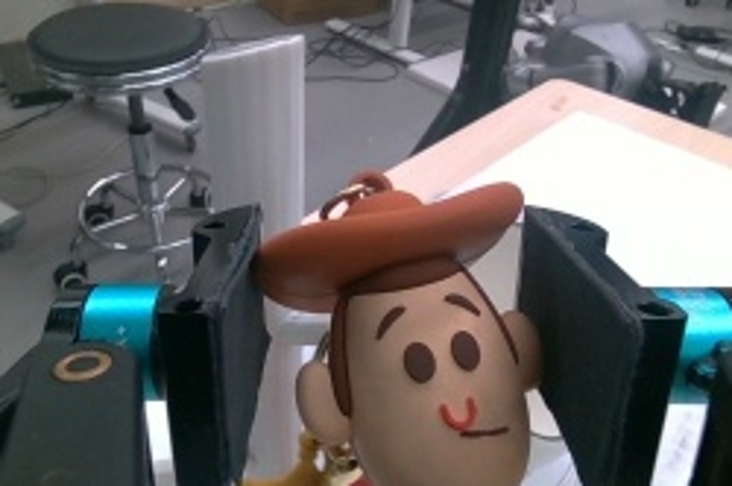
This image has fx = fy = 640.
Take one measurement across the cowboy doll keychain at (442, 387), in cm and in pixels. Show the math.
Actual size: about 3.6 cm
Endpoints: (299, 406), (537, 376)
Size in the image = sqrt((537 - 299)^2 + (406 - 376)^2) = 240 px
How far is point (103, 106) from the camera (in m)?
1.953
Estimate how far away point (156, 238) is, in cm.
132.8
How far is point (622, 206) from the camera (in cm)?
55.0
